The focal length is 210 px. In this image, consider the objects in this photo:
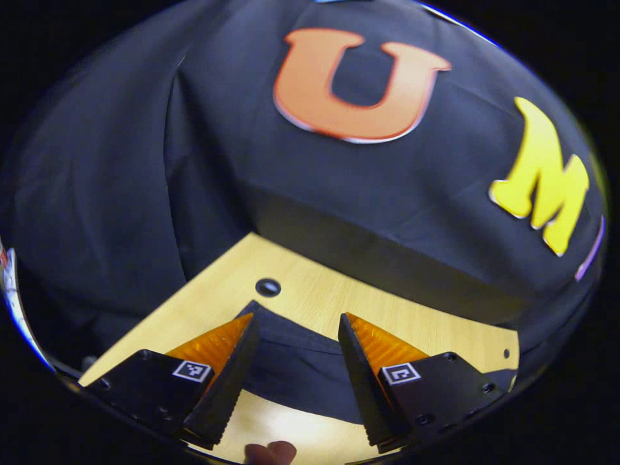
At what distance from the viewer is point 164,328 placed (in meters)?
0.284

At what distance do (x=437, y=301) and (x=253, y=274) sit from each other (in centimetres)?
45.9

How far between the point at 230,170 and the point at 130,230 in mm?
390

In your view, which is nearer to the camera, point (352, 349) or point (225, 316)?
point (352, 349)

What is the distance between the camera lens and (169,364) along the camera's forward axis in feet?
0.182

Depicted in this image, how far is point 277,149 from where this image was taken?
34.5 cm

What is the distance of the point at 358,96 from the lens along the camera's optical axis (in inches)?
10.18

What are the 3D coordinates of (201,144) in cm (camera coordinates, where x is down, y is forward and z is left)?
(-23.9, 40.4, 25.7)

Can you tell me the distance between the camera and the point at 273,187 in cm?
38.5

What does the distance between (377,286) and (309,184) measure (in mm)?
317

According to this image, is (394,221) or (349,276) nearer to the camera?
(394,221)

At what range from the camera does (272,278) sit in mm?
453

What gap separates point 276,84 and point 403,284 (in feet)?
1.770

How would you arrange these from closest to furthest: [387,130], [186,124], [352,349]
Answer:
1. [352,349]
2. [387,130]
3. [186,124]

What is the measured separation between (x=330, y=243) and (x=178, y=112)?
0.524 meters

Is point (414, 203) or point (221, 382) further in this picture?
point (414, 203)

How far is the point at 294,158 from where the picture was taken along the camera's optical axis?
13.50 inches

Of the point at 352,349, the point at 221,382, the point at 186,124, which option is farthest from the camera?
the point at 186,124

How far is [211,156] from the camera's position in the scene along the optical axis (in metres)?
0.416

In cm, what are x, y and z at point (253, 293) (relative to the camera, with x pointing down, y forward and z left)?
(14.9, 41.5, 12.1)

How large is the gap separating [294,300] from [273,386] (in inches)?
8.46

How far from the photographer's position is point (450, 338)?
0.378m

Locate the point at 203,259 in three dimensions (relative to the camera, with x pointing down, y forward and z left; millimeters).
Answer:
(99, 596, 343)
